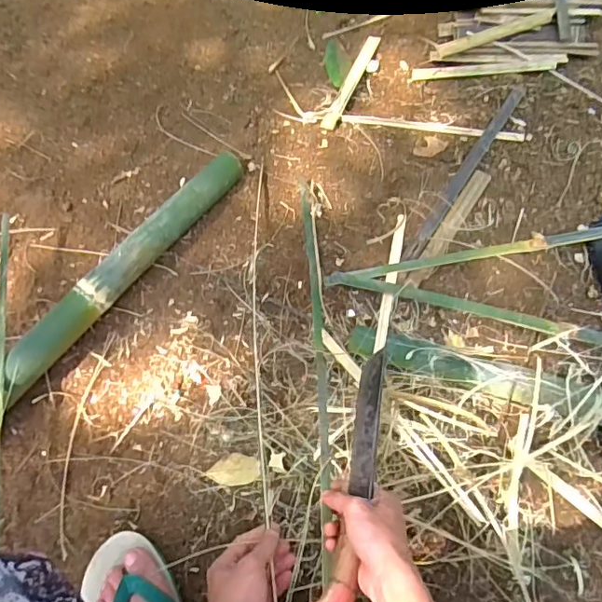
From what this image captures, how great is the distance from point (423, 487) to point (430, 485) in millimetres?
10

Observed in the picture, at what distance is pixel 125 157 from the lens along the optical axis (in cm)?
97.5

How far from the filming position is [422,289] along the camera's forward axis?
2.738ft

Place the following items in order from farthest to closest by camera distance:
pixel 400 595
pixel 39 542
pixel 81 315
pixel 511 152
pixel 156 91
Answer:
pixel 156 91 → pixel 511 152 → pixel 81 315 → pixel 39 542 → pixel 400 595

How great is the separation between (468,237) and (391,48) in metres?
0.443

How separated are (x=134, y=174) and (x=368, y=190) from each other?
42.7 cm

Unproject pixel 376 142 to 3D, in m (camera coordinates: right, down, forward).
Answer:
(0.137, -0.287, 0.942)

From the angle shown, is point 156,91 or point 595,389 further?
point 156,91

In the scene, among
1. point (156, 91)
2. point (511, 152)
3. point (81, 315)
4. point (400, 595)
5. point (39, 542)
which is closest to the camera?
point (400, 595)

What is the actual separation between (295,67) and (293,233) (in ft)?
1.306

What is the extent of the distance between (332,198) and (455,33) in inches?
17.14

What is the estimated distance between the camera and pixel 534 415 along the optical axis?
0.684 metres

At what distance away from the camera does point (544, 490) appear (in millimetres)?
695

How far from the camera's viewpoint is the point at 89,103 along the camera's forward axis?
1.035 m

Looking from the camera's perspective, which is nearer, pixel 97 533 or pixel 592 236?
pixel 97 533

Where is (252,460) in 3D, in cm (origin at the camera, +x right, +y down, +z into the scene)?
(-6.6, 21.6, 70.3)

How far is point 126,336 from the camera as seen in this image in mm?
786

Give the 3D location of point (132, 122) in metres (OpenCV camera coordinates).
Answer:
(-0.327, -0.347, 1.013)

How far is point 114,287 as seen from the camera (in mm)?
768

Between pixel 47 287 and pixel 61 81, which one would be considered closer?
pixel 47 287

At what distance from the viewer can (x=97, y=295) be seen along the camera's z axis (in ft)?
2.465

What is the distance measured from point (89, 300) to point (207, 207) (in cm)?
24.9

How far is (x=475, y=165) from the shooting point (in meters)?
0.907
